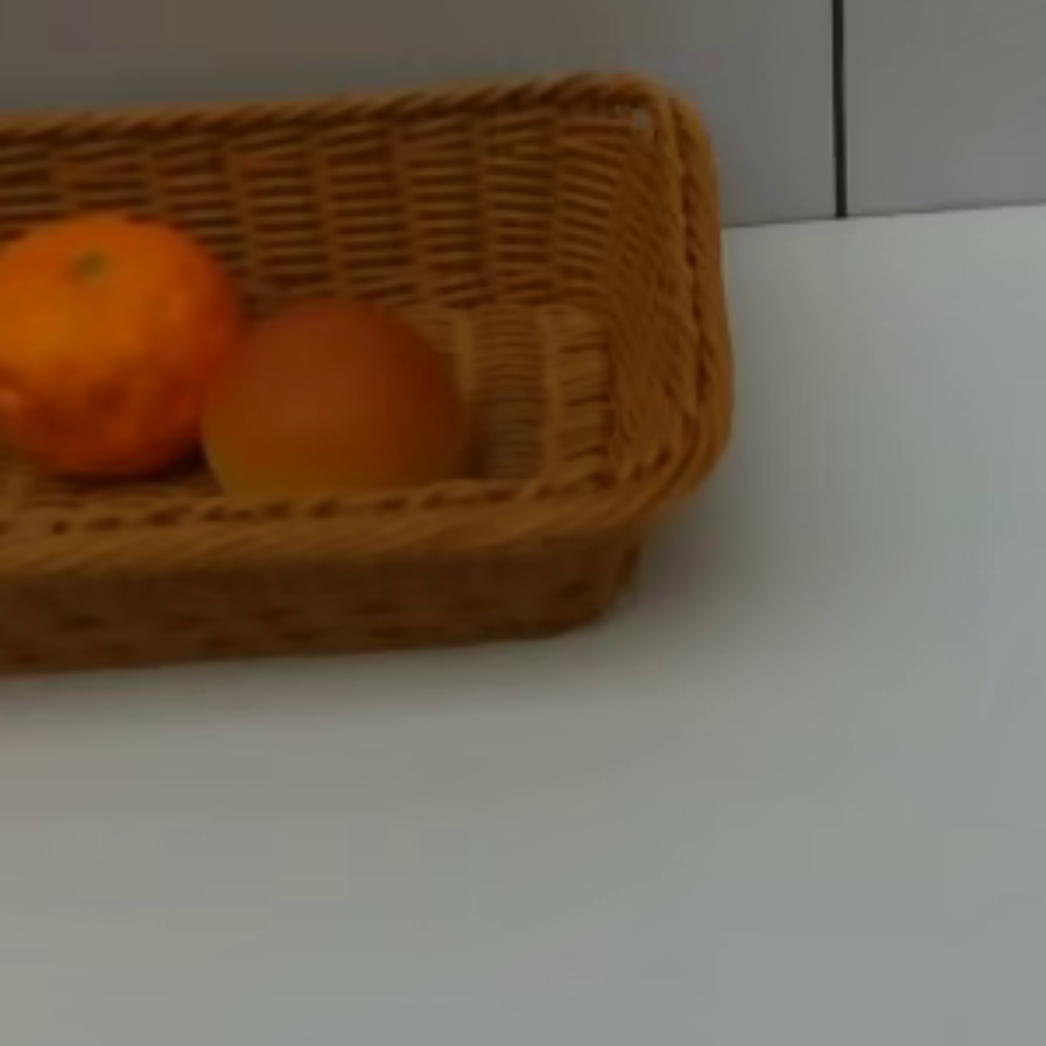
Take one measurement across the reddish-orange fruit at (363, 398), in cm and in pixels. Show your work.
Actual span ≈ 6.5 cm
Edges: (208, 398), (463, 398)
Span in the image = 463 − 208 = 255 px
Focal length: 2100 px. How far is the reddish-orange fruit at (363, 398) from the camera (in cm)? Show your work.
Distance from the camera = focal length × actual span / span in the image = 2100 × 6.5 / 255 = 53.5 cm
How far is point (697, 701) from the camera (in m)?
0.534
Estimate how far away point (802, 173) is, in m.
0.662
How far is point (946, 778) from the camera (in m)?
0.510
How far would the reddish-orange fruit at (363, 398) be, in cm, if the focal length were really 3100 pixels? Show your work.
Distance from the camera = focal length × actual span / span in the image = 3100 × 6.5 / 255 = 79.0 cm
